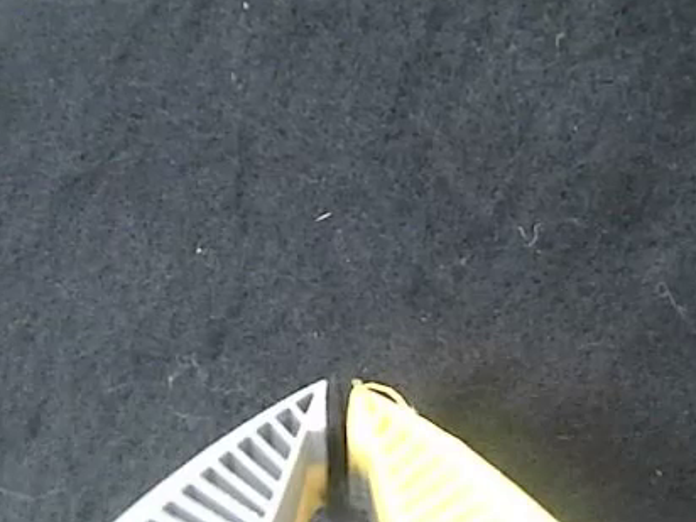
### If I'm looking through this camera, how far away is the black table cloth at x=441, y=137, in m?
It's roughly 0.149m from the lens.

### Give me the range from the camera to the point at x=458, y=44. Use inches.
About 6.0in.

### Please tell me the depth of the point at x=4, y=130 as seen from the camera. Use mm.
Close to 173mm.

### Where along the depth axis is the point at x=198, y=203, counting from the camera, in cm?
Approximately 15.9cm.

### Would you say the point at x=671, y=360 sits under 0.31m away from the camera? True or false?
true

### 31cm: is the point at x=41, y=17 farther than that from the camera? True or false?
false

